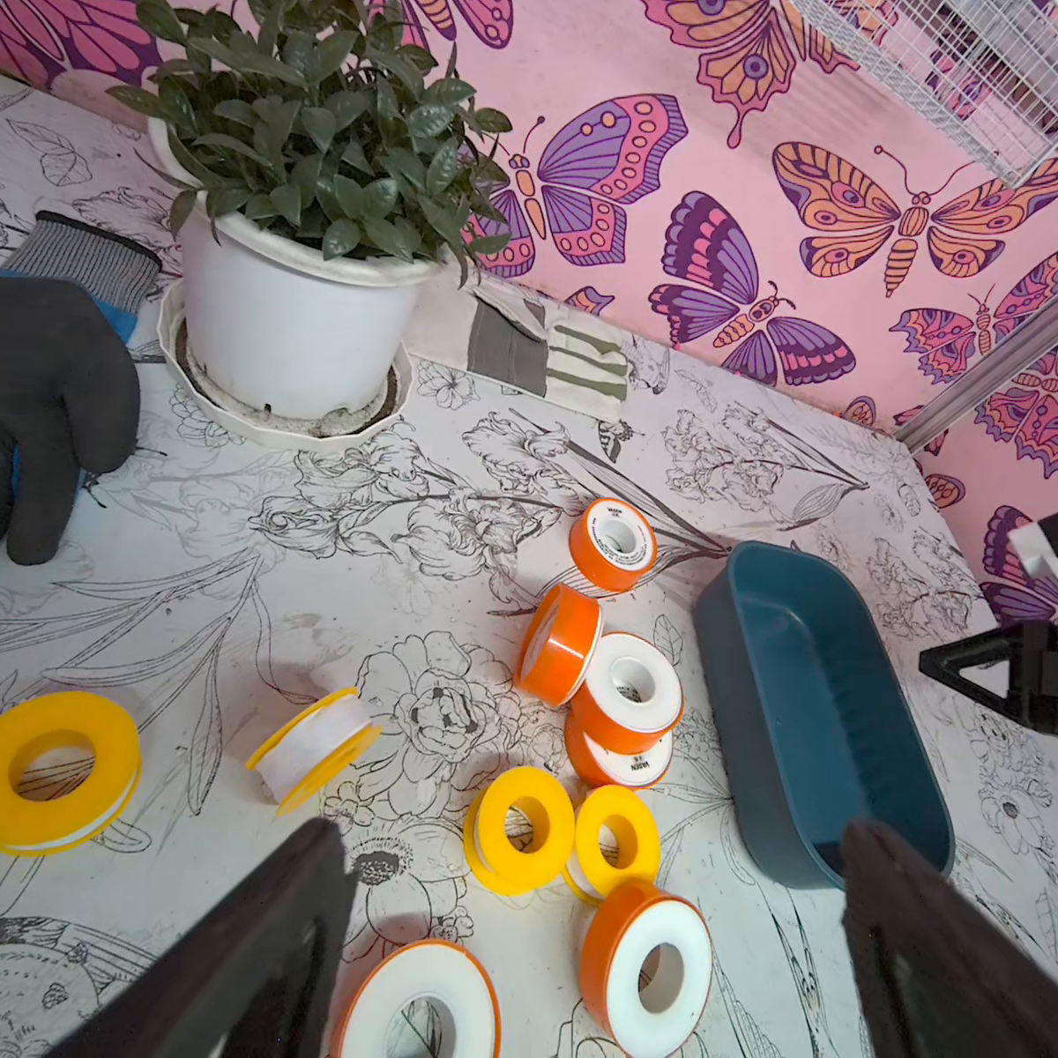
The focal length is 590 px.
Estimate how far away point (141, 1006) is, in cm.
6.0
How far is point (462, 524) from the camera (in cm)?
44.3
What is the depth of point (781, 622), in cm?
54.9
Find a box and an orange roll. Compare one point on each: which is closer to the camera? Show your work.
Box: pixel (815, 697), depth ~ 52.0 cm
Orange roll: pixel (428, 987), depth ~ 27.2 cm
Comparison: 27.2 < 52.0
Closer: orange roll
